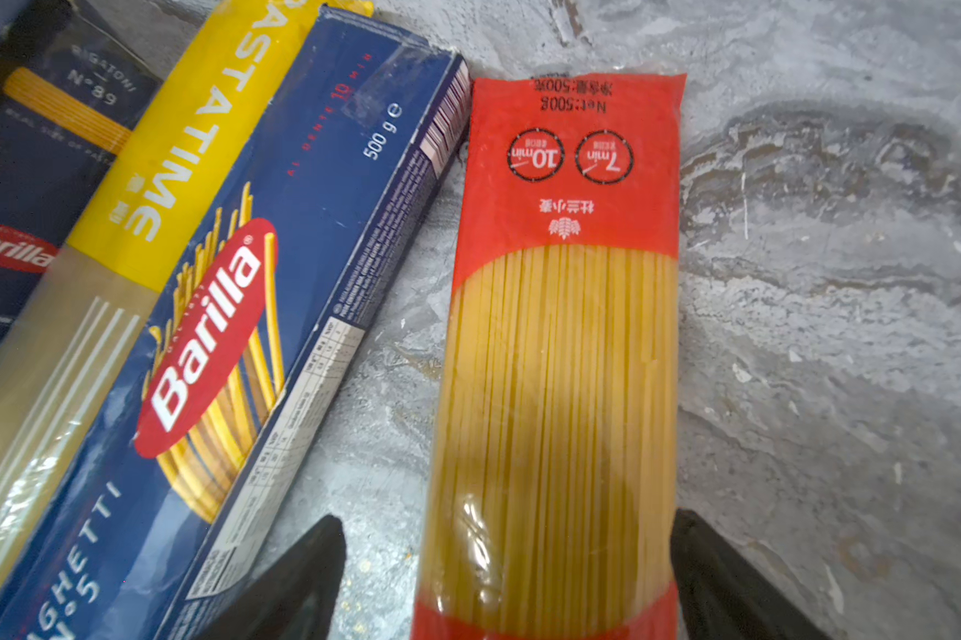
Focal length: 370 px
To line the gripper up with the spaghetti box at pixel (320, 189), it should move 6.4cm to the left and 6.8cm up.
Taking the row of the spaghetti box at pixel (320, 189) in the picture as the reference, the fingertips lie below it.
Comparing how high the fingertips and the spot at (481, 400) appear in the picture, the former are lower.
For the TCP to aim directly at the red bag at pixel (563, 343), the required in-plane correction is 2.2cm to the right and 2.6cm up.
